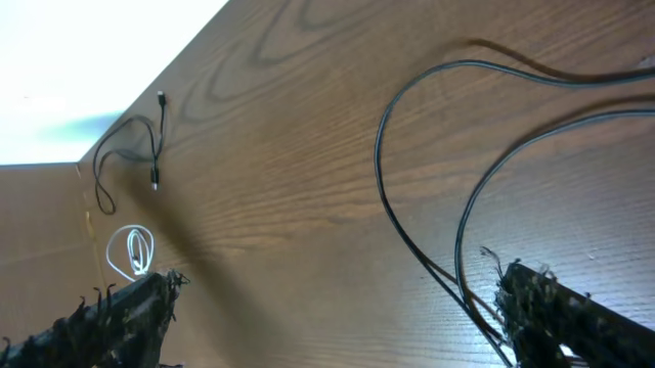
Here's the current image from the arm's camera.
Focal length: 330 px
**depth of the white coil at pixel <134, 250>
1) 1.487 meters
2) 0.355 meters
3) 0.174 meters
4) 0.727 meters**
4) 0.727 meters

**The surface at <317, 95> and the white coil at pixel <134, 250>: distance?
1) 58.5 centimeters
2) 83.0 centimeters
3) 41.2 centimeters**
1) 58.5 centimeters

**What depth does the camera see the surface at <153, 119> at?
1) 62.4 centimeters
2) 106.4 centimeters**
1) 62.4 centimeters

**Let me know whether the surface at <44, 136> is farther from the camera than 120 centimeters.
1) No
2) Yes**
1) No

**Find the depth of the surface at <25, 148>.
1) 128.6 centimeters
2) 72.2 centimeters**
2) 72.2 centimeters

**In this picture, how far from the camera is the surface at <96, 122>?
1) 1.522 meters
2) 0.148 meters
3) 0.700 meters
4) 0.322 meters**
3) 0.700 meters

